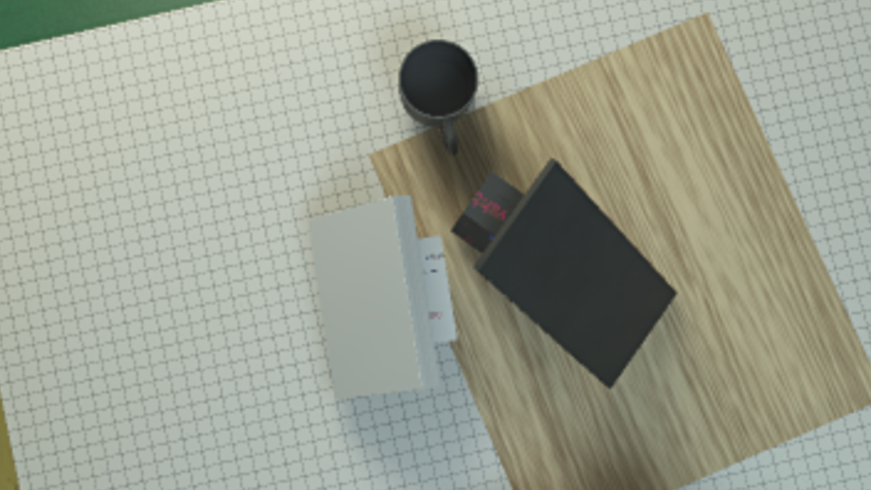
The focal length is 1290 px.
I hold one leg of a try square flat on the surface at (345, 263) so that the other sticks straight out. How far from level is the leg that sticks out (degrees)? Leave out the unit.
44
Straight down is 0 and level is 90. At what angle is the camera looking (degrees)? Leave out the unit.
6
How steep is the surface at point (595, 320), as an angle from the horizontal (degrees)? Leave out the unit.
46
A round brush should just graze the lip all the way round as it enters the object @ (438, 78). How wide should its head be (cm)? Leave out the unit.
7.1
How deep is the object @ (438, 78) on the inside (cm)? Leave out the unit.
6.4
